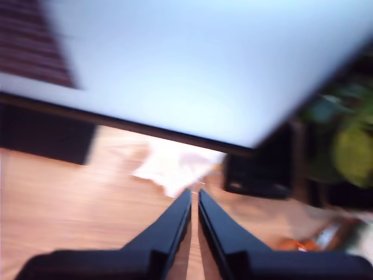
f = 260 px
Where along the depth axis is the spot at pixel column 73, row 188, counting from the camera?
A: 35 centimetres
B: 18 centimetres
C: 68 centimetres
A: 35 centimetres

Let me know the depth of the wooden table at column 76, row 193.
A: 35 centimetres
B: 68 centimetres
A: 35 centimetres

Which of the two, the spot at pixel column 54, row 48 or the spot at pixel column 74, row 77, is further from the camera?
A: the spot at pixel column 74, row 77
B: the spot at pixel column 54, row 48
A: the spot at pixel column 74, row 77

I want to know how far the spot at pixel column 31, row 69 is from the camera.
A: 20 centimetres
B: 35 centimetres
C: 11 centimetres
A: 20 centimetres

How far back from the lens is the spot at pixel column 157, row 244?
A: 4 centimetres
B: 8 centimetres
B: 8 centimetres

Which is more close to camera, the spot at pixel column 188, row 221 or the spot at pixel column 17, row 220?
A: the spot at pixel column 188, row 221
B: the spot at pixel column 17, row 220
A: the spot at pixel column 188, row 221

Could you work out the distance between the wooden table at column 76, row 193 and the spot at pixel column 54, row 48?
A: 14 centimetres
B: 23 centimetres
B: 23 centimetres

